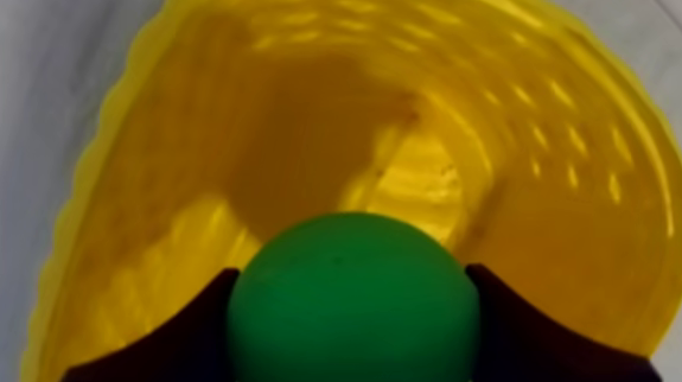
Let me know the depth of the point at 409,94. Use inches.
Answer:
8.0
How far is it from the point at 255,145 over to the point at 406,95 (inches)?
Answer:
2.8
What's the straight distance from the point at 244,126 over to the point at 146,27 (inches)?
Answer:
2.7
